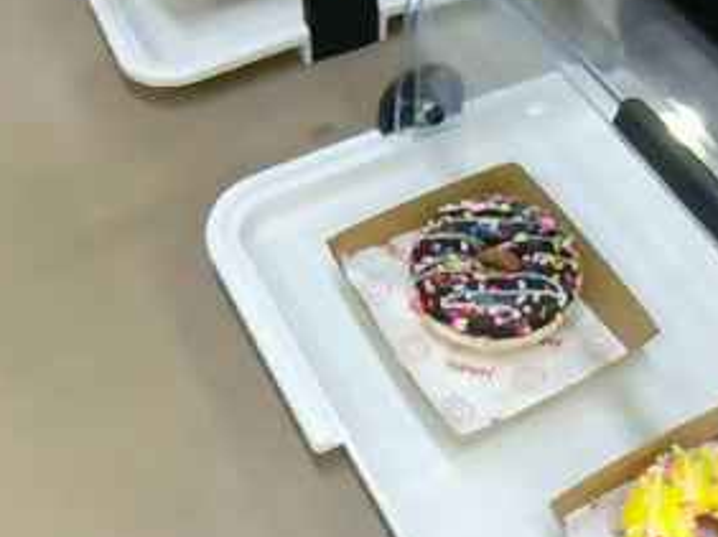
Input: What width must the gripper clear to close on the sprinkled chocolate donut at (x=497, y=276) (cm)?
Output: 9.1
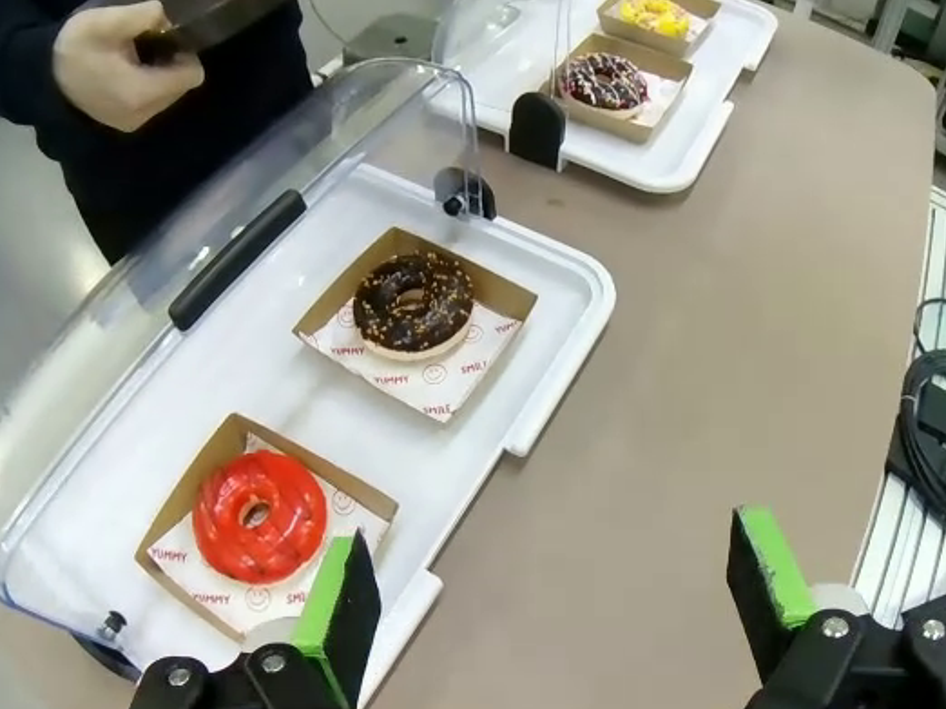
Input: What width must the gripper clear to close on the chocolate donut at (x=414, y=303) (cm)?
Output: 9.0
